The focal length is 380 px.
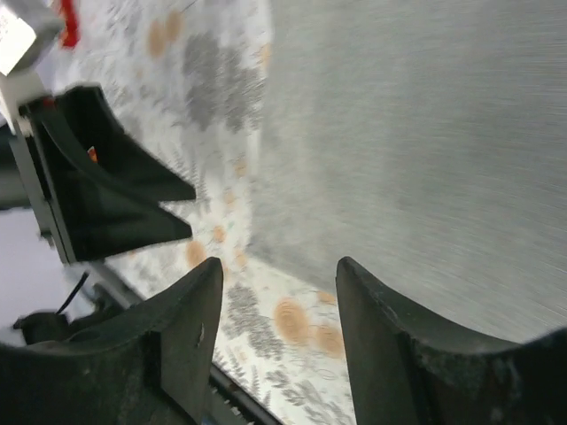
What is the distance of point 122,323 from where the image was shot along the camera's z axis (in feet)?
0.270

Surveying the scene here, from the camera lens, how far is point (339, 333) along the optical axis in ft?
0.951

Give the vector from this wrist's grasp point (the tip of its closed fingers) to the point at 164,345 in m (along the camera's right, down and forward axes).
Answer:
(-0.022, 0.007, -0.073)

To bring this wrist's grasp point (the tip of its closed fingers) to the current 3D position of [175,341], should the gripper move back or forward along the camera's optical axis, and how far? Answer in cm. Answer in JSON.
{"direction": "back", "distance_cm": 6.5}

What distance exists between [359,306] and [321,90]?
19.6cm

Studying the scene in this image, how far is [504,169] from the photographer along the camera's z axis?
0.632 feet

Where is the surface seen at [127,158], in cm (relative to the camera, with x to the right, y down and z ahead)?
(-13.0, -4.4, 31.6)

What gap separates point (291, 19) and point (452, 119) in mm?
142

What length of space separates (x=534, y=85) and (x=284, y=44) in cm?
17.0

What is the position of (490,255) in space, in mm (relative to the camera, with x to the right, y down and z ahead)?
(110, 23, 203)

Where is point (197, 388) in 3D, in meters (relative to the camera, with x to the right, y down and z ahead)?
(-0.024, 0.048, 0.104)

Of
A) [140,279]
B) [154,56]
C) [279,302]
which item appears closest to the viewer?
[279,302]

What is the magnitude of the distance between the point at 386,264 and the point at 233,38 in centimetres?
22.3

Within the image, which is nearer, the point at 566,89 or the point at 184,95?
the point at 566,89

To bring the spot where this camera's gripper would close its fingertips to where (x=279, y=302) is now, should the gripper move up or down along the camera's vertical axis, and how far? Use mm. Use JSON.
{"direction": "down", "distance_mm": 58}

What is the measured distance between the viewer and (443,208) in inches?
8.53

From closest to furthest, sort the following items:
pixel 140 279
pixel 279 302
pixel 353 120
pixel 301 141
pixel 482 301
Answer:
pixel 482 301 < pixel 353 120 < pixel 301 141 < pixel 279 302 < pixel 140 279

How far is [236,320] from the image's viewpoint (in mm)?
385

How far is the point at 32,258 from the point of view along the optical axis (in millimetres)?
781

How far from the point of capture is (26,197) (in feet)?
0.844

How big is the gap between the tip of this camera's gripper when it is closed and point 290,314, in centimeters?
19.0

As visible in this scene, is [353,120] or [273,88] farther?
[273,88]

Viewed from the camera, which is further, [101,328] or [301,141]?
[301,141]

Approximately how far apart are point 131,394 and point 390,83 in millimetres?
218

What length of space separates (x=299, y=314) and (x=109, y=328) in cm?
25.1

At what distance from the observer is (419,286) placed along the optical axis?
0.770ft

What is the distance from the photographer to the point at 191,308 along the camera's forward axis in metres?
0.098
